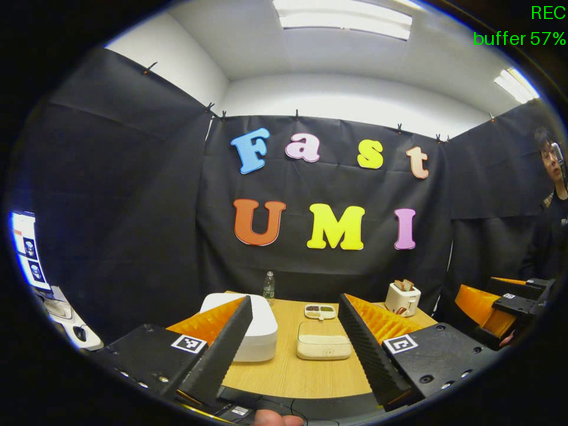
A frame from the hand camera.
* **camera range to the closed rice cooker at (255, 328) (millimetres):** 386
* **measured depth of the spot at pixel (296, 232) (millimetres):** 1032
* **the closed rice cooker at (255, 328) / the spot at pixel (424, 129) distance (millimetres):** 1570
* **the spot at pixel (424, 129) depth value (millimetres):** 936
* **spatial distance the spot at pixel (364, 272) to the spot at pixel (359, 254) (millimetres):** 125
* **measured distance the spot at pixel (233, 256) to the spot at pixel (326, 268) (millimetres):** 531
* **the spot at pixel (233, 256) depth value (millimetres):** 1031
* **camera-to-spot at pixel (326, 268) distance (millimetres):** 982
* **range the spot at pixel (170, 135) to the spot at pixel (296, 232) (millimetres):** 958
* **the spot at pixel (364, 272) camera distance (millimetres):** 947
